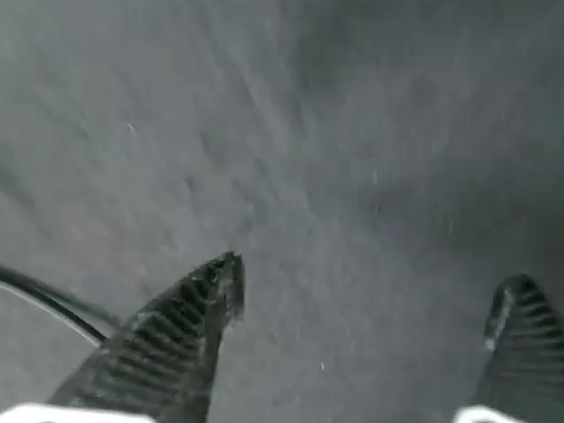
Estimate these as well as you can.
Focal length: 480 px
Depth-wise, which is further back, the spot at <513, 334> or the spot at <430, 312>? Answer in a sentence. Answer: Comparing the spot at <430, 312> and the spot at <513, 334>, the more distant object is the spot at <430, 312>.
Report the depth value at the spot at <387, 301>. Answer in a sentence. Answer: From the lens, the spot at <387, 301> is about 18.5 centimeters away.
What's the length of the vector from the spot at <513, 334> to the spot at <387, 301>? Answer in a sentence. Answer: Going straight from the spot at <513, 334> to the spot at <387, 301> covers 9.1 centimeters.
